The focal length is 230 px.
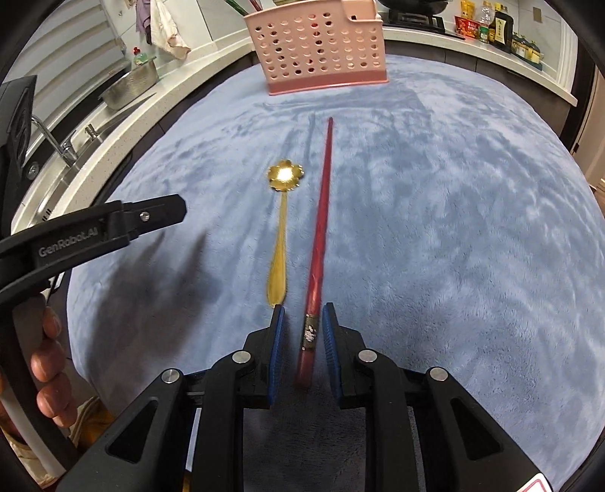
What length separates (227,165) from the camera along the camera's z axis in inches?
8.33

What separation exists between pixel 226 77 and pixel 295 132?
56.0cm

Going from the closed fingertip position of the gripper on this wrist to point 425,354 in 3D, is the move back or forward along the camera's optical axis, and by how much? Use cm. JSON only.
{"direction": "back", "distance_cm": 2.7}

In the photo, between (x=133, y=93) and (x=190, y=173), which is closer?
(x=190, y=173)

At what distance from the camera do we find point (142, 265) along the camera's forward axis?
0.17 metres

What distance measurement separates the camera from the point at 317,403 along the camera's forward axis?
103 millimetres

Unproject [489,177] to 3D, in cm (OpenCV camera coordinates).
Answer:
(15.5, -6.4, 14.3)

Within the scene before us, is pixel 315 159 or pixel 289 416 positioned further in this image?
pixel 315 159

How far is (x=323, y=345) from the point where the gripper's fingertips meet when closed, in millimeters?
19

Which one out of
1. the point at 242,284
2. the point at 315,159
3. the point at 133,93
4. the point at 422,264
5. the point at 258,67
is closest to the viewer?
the point at 422,264

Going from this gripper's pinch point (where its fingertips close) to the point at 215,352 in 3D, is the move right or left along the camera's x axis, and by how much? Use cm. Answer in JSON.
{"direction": "left", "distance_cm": 5.5}

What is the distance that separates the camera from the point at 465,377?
89 millimetres

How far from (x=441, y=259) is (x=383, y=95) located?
22.9 cm

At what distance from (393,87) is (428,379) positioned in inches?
13.17

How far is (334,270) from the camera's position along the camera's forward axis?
0.452 ft

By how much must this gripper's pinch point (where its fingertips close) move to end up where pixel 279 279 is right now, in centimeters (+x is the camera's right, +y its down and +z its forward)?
(-1.6, -2.1, 1.2)

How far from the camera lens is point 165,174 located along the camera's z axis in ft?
0.77

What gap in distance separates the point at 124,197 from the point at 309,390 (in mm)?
305

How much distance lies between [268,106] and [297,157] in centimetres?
14.5

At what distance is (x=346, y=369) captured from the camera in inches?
2.93

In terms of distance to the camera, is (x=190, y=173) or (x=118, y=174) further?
(x=118, y=174)

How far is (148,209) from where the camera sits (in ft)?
0.35

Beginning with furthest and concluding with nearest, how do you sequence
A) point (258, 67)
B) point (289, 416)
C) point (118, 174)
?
point (258, 67)
point (118, 174)
point (289, 416)

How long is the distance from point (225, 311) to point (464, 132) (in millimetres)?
269

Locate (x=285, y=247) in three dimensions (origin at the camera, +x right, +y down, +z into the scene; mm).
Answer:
(-12, -5, 154)

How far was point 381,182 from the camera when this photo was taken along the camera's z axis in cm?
16.3

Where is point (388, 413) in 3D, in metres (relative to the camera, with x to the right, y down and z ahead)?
(0.023, 0.044, 0.051)
